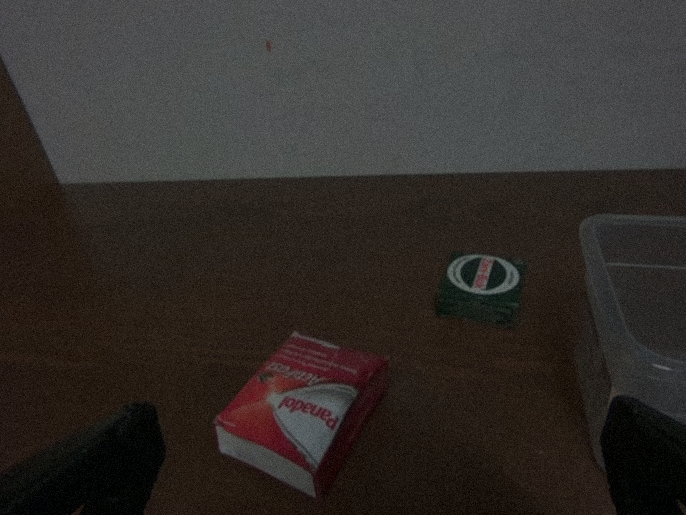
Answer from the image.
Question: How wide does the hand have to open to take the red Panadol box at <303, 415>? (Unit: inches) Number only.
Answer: 2.8

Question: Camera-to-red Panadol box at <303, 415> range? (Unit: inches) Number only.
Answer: 10.0

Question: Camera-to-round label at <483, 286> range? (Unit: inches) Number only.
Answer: 14.0

